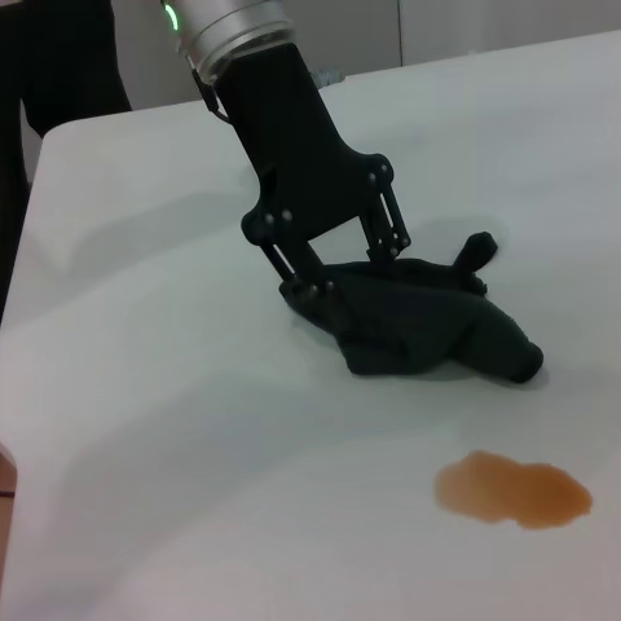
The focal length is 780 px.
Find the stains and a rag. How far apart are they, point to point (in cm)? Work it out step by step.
Stains: pixel (512, 492), depth ≈ 33.8 cm
Rag: pixel (428, 330), depth ≈ 38.3 cm
Gap across the image ≈ 7.5 cm
Depth gap = 38.3 - 33.8 = 4.5 cm
Total distance = √(gap across the image² + depth gap²) = √(7.5² + 4.5²) = 8.7 cm
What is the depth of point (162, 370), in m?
0.427
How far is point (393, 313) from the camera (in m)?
0.392
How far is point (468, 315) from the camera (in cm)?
37.7
